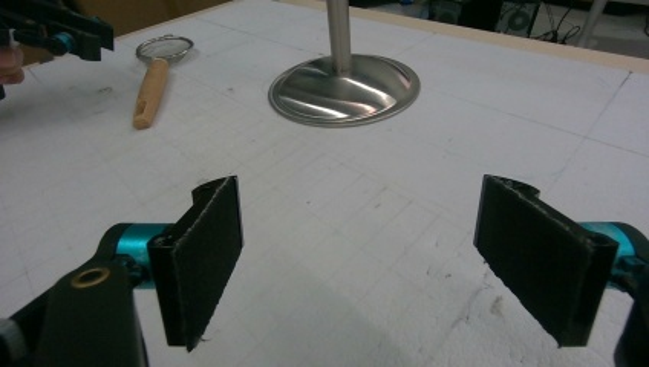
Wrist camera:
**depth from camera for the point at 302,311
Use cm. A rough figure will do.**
approx. 16 cm

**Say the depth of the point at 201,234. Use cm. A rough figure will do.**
approx. 8 cm

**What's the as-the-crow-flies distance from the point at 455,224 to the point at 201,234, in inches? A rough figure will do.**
approx. 6 in

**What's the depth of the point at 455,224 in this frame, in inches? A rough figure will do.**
approx. 8 in

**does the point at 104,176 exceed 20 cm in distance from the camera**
yes

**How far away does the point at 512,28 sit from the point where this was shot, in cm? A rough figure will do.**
approx. 131 cm

